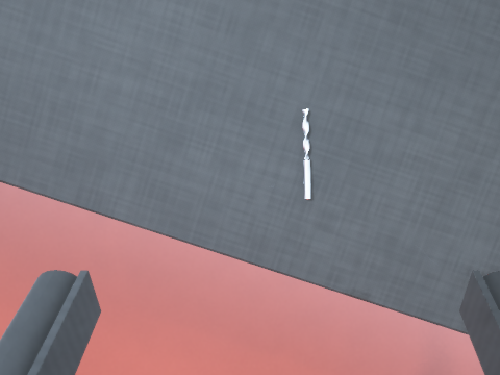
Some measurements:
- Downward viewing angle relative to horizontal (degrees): 81 deg
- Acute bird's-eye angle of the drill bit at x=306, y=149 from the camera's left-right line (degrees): 87 deg
